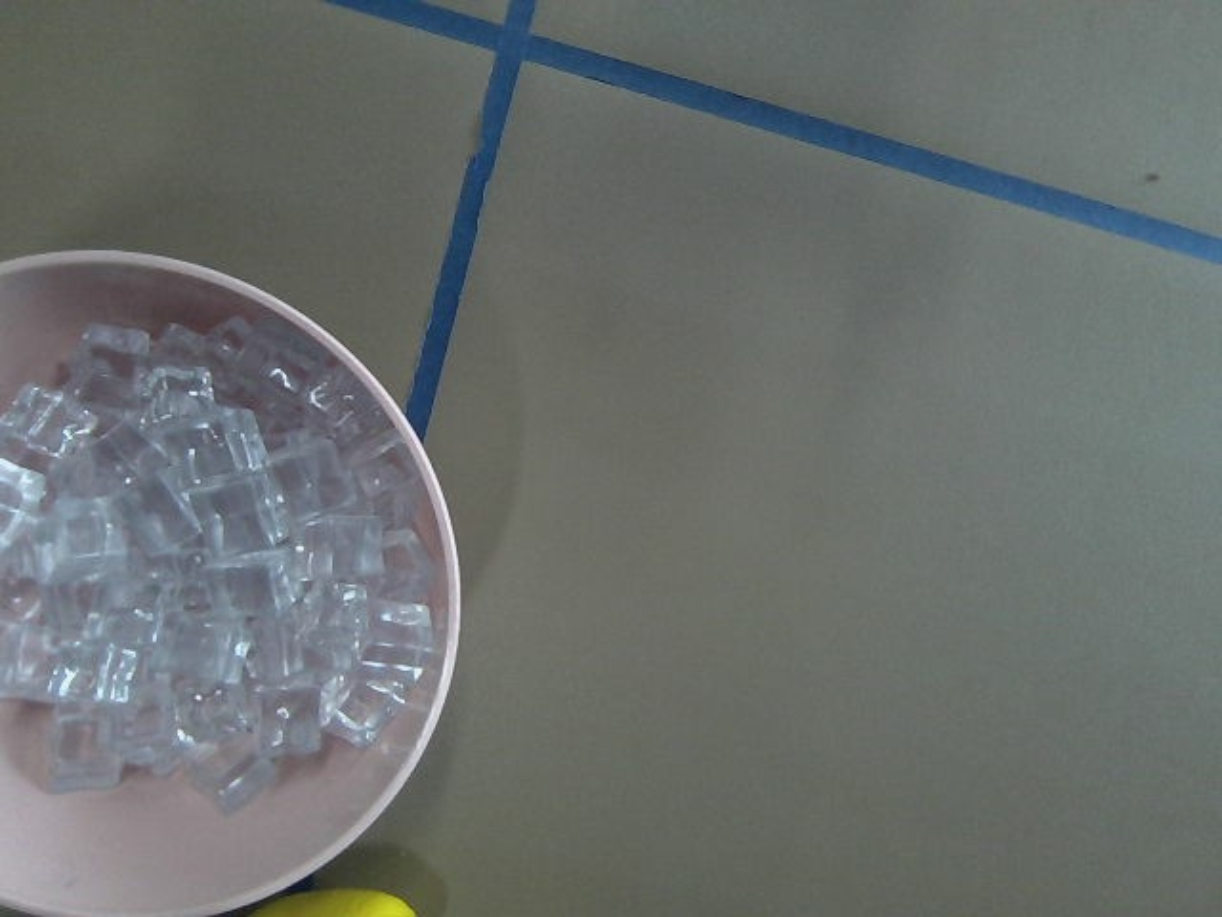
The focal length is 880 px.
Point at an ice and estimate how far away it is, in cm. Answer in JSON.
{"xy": [291, 730], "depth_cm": 30.7}
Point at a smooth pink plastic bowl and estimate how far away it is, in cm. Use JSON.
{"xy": [142, 849], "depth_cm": 29.7}
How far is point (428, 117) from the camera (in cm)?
34.3
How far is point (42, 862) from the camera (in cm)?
28.3
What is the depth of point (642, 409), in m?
0.357
